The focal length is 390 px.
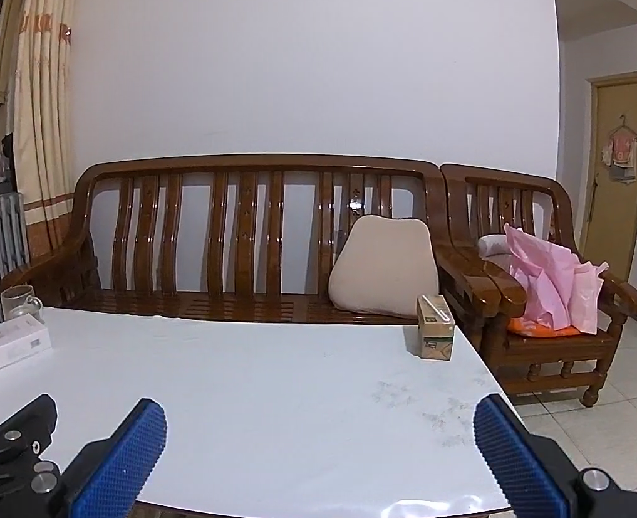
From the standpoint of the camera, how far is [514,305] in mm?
1015

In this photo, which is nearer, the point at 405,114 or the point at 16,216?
the point at 16,216

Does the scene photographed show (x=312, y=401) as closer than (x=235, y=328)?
Yes

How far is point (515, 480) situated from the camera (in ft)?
0.271

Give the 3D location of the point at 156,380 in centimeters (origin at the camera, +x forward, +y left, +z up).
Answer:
(56.0, 26.2, -19.1)

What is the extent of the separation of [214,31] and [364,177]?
3.199ft

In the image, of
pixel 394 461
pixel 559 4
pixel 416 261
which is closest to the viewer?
pixel 394 461

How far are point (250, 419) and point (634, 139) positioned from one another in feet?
11.085

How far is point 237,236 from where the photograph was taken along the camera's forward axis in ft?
5.236

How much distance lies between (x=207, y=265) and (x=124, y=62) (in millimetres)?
1084

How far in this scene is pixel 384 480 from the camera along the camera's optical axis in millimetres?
379

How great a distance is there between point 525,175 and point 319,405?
1.635 meters

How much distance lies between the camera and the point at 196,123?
5.265 feet

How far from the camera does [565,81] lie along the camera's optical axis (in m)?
2.984

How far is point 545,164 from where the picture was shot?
1666 mm

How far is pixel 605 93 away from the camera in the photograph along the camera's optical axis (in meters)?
2.499

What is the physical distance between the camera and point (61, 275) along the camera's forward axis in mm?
1388

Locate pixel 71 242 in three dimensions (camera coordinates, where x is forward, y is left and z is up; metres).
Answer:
(1.447, 1.083, 0.096)

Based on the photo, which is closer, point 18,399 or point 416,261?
point 18,399

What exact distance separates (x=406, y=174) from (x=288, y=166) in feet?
1.665

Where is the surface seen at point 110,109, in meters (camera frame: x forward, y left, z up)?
(1.560, 0.990, 0.737)

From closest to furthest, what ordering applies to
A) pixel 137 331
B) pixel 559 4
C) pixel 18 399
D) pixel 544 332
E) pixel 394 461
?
pixel 394 461 < pixel 18 399 < pixel 137 331 < pixel 544 332 < pixel 559 4

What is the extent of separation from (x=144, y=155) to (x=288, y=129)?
26.81 inches
